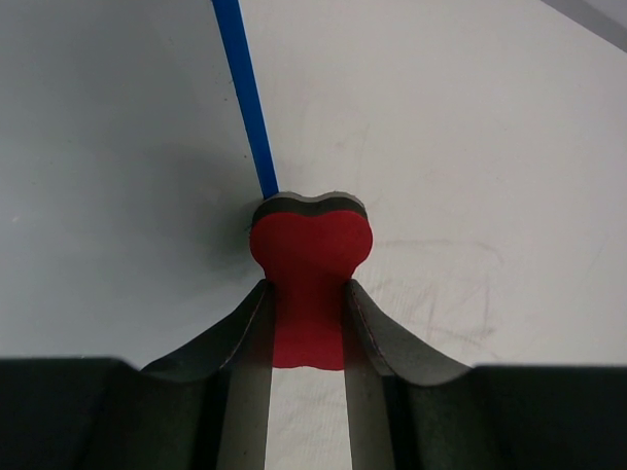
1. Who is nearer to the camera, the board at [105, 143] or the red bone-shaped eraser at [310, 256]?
red bone-shaped eraser
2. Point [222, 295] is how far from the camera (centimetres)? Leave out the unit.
23.5
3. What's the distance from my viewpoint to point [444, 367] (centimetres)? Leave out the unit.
7.2
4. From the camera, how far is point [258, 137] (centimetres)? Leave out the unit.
23.5
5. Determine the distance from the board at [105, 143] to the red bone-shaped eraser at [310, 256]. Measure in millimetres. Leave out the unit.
140
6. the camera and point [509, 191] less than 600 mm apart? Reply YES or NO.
YES.
